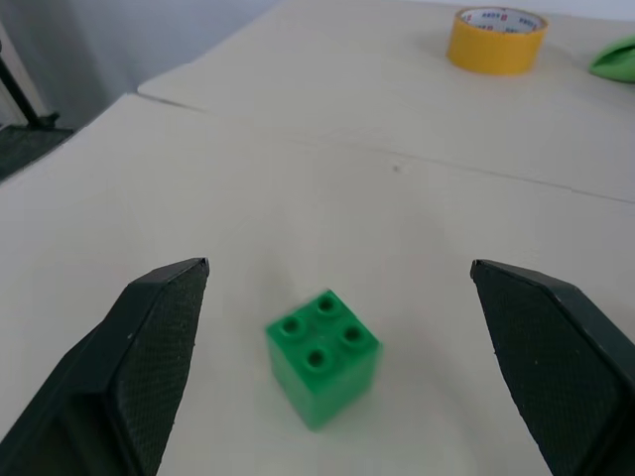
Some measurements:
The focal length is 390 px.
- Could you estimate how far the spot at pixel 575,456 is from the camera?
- 6.4 centimeters
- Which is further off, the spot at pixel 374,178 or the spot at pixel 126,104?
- The spot at pixel 126,104
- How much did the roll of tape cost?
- I can't tell the price of the roll of tape from the photo.
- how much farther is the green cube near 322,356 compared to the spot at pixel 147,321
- 6.6 centimeters
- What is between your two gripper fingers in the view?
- A cube with round holes in its top is between my gripper fingers in the view.
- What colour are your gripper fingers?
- Black.
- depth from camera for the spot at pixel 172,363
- 7.6 centimeters
